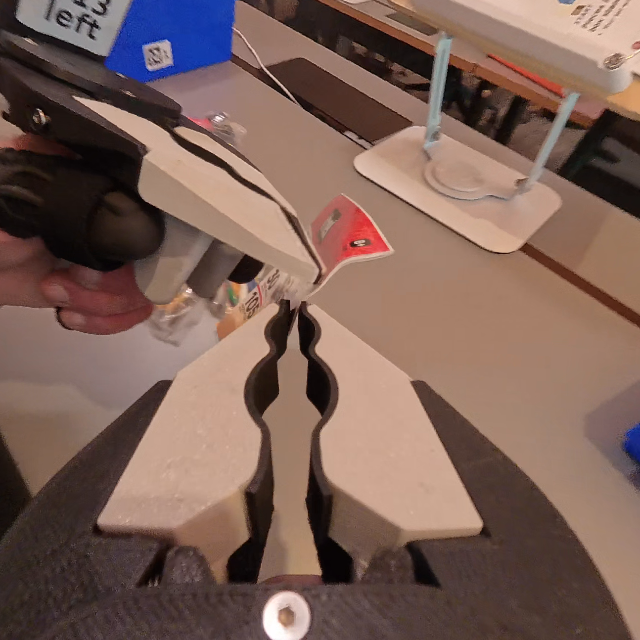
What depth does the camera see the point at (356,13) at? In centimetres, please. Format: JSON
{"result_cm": 187.5}

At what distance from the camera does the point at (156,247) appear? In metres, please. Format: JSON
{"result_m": 0.143}

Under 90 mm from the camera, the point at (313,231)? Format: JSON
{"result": false}

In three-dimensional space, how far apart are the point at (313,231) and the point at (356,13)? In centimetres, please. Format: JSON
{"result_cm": 215.0}

